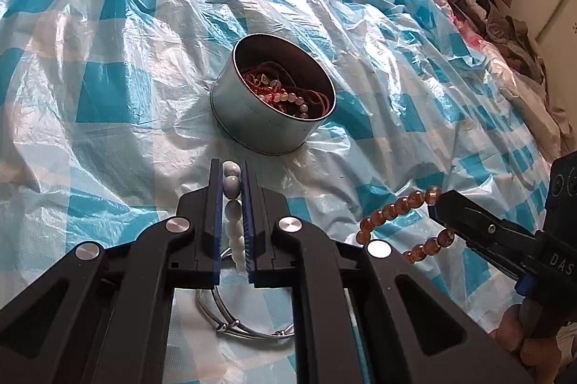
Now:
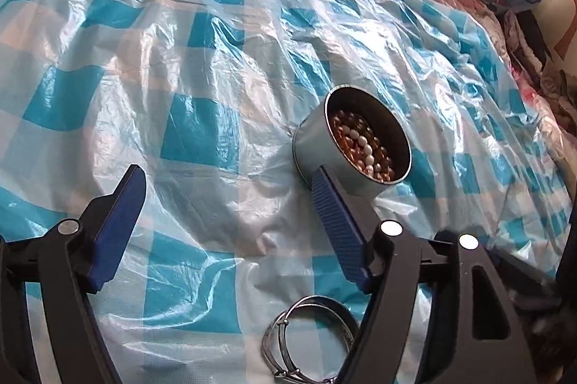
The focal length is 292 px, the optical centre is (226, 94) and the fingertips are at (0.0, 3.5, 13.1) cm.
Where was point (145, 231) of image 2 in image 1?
[62, 188]
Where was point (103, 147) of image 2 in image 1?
[22, 117]
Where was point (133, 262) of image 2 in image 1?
[52, 218]
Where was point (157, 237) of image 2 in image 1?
[74, 193]
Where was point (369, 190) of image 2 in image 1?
[294, 131]
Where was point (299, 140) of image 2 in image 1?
[215, 92]
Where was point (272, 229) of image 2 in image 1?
[191, 178]
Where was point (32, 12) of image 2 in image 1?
out of view
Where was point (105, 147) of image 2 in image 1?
[23, 117]
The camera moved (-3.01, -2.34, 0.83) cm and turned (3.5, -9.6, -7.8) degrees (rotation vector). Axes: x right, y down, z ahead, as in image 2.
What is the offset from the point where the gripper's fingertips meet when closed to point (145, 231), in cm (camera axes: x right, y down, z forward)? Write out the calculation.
Match in image 1: (62, 188)
Lens distortion: too large to triangulate
Estimated depth ≈ 13.8 cm
Right of the camera ≈ -4.3 cm
Down from the camera ≈ 7.2 cm
From the fingertips = (right, down, depth) - fingertips = (-4.3, 7.2, 13.8) - (0.0, 3.5, 13.1) = (-4.3, 3.7, 0.7) cm
If I closed now, would that point be between the fingertips? no
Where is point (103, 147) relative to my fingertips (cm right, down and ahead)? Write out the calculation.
Match in image 1: (22, 117)
Lens distortion: too large to triangulate
Estimated depth ≈ 16.3 cm
Right of the camera ≈ -7.4 cm
Down from the camera ≈ 3.2 cm
From the fingertips = (right, down, depth) - fingertips = (-7.4, 3.2, 16.3) - (0.0, 3.5, 13.1) = (-7.4, -0.3, 3.2) cm
If I closed now, would that point be between the fingertips? no
